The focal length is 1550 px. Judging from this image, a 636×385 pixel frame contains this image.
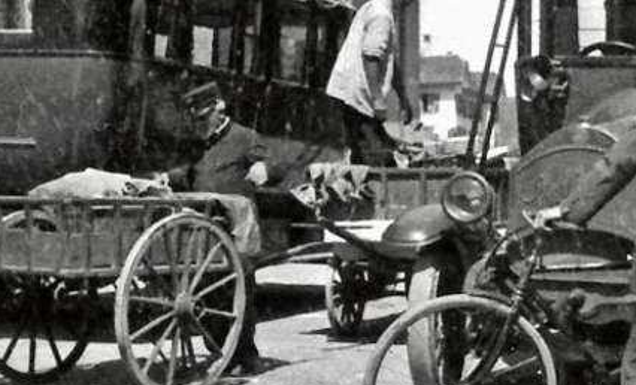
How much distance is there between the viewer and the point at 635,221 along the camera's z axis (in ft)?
23.5

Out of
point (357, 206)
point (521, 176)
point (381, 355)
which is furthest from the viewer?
point (357, 206)

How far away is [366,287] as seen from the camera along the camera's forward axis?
435 inches

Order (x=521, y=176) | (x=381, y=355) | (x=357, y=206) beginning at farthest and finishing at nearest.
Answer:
(x=357, y=206) → (x=521, y=176) → (x=381, y=355)

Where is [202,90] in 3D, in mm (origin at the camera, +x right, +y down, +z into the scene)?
(-680, -602, 9133)

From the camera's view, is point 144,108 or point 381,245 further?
point 144,108

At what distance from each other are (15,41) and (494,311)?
5.10 meters

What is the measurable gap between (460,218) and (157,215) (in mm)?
1750

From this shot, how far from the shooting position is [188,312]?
323 inches

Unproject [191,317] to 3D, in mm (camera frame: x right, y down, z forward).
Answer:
(-665, 657, 8231)

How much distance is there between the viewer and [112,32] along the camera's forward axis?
10.2m

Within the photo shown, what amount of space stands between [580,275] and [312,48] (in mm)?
6411

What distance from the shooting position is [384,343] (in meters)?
6.13

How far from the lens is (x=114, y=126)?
10201mm

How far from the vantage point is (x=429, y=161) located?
12.0 m

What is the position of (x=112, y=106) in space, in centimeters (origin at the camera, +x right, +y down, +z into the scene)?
(-134, -56, 1017)

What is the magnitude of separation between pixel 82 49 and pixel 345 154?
382cm

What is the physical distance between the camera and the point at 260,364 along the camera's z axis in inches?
372

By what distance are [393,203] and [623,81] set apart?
2169 millimetres

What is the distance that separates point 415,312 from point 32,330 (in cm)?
332

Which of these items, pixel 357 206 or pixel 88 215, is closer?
pixel 88 215

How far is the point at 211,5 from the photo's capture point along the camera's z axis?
11.4 metres
